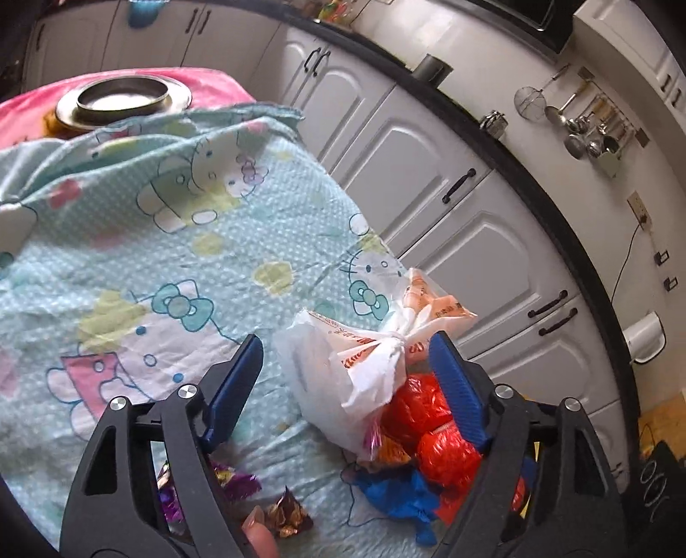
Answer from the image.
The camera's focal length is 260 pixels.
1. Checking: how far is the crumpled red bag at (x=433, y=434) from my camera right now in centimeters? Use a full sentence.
The camera sees the crumpled red bag at (x=433, y=434) at a depth of 13 cm.
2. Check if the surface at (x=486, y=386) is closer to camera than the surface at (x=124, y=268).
yes
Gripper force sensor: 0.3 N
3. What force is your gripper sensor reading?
0.3 N
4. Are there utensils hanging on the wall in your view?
Yes, on the right.
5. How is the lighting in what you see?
Fairly bright and even.
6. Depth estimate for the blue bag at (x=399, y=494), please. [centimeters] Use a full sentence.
Looking through the camera, the blue bag at (x=399, y=494) is about 12 cm away.
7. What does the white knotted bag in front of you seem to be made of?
It seems to be made of thin plastic.
